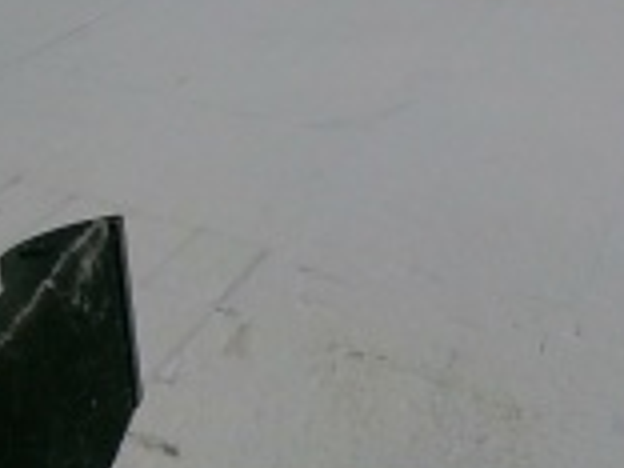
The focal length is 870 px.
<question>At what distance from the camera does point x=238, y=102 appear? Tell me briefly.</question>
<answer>Somewhere near 0.28 m.</answer>
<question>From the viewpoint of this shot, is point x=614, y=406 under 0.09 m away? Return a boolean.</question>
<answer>false</answer>
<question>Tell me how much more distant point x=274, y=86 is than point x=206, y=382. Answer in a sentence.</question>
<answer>I'd say 0.11 m.</answer>
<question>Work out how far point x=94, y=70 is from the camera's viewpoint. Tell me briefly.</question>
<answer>0.30 m or so.</answer>
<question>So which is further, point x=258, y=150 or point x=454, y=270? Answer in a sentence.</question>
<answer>Point x=258, y=150 is the more distant one.</answer>
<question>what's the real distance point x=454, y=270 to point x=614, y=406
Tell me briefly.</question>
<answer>Somewhere around 0.05 m.</answer>
